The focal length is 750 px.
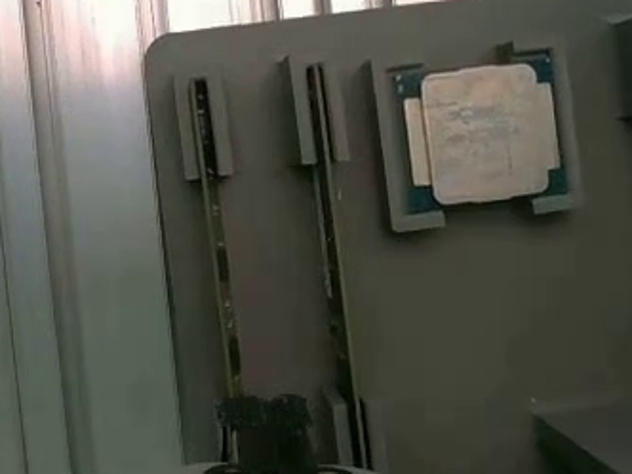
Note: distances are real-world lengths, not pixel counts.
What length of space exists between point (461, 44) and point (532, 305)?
9.2cm

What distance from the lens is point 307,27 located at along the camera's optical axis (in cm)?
25.2

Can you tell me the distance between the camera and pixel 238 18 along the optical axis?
255 mm

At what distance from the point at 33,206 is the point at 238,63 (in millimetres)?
86

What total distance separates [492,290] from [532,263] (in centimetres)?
1.7

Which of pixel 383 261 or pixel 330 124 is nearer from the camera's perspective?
pixel 330 124

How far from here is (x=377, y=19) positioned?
0.256 metres

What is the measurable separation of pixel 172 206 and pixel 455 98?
0.100 meters

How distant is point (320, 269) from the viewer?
0.847ft

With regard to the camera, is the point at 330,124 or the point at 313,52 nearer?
the point at 330,124

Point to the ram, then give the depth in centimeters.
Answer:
(223, 248), 25.1 centimeters

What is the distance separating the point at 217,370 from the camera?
25.8cm

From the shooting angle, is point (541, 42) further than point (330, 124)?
Yes

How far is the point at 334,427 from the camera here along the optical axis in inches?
9.92

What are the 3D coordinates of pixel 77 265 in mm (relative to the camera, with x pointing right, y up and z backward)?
(-82, -10, -252)

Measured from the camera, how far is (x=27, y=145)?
24.7 cm

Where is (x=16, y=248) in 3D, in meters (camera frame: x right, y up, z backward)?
(-0.103, -0.004, -0.249)

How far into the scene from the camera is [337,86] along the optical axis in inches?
9.08
